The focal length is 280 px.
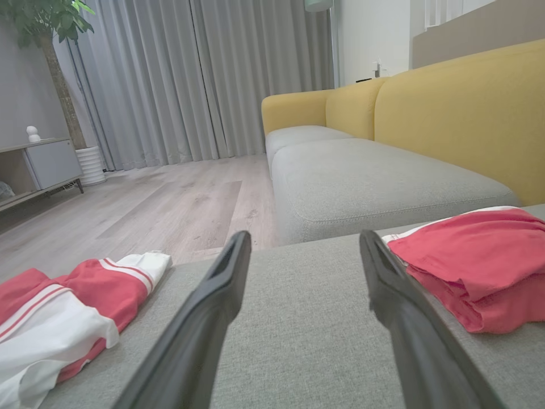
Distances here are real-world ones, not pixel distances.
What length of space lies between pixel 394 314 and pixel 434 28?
182.6cm

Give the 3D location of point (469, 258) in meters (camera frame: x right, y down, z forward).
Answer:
(0.171, 0.047, 0.220)

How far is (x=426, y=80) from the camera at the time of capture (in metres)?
1.029

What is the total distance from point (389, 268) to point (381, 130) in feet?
5.078

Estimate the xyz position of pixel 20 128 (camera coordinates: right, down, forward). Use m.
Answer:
(-2.091, -0.635, 2.480)

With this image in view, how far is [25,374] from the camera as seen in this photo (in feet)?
0.676

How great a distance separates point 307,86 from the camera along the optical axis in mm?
3443

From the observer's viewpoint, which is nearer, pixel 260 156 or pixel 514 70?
pixel 514 70

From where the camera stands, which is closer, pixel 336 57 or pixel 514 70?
pixel 514 70

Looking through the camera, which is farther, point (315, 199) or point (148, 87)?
point (148, 87)

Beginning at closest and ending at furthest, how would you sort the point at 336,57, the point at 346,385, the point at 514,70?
the point at 346,385, the point at 514,70, the point at 336,57

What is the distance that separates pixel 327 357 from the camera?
0.663 feet

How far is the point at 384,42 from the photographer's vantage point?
193.6 centimetres

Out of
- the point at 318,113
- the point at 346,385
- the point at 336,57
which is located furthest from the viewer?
the point at 336,57

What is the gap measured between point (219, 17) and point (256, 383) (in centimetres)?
377.9

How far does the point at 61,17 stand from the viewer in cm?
248.8

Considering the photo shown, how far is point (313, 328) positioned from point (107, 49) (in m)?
3.999

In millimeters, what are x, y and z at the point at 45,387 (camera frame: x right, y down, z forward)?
(-174, 141, 216)

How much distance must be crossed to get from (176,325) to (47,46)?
11.651ft

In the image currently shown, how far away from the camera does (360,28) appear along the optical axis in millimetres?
2360

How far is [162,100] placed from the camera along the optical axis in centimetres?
343.9

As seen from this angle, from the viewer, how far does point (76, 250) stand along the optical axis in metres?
1.454

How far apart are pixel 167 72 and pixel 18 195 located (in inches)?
78.71
